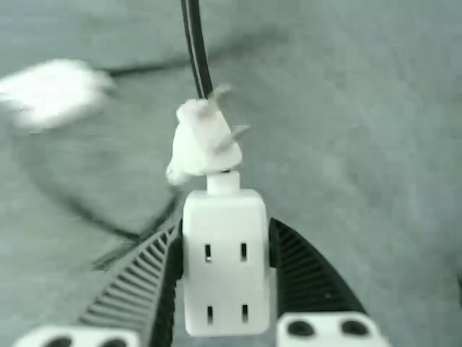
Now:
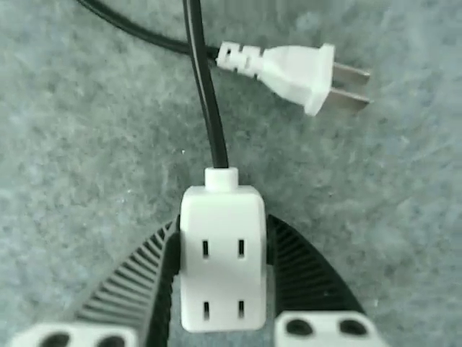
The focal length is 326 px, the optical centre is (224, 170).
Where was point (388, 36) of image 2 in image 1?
hidden
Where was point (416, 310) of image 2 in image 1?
out of view
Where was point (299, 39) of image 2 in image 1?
hidden
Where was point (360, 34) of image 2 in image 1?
hidden
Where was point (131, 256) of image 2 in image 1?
on the gripper
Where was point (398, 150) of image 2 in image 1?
hidden
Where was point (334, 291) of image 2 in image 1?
on the gripper
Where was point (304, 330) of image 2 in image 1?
on the gripper
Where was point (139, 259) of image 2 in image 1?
on the gripper
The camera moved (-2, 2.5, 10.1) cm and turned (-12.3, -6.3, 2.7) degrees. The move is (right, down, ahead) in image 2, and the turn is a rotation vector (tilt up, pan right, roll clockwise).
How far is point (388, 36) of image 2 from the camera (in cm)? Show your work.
Match in image 1: hidden, so can't triangulate
Depth ~ 11.4 cm
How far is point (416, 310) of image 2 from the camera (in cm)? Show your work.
Match in image 1: out of view, so can't triangulate
Depth ~ 13.9 cm
